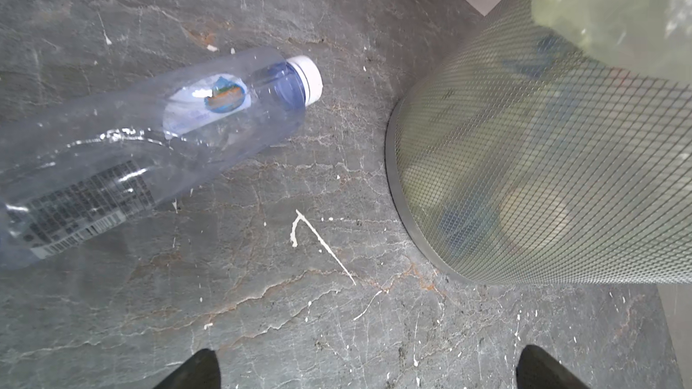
Operator: To shift the view from the bottle seen at 39,184 toward the white cap seen at 304,66, should the camera pan left or right? Return JSON.
Robot: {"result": "right"}
Operator: Which side of the bottle seen at 39,184, right or left from the camera's view, can a gripper come in from sideways with no risk of bumping the white cap seen at 304,66? Return JSON.
Robot: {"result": "left"}
Operator: If depth is the z coordinate along the optical axis, pointing away from the lens, is the depth of the bottle seen at 39,184 higher than that of the white cap seen at 304,66? Return JSON.
Robot: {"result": "no"}
Operator: Measuring in pixels up from the bottom edge of the photo, is the bottle seen at 39,184 at a greater height than the white cap seen at 304,66? Return JSON.
Robot: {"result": "no"}
Operator: If two balls were rolled at equal speed straight from the camera, one to the white cap seen at 304,66 and one to the bottle seen at 39,184, which object would be hit first, the bottle seen at 39,184 or the white cap seen at 304,66? Return JSON.
Robot: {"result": "the bottle"}
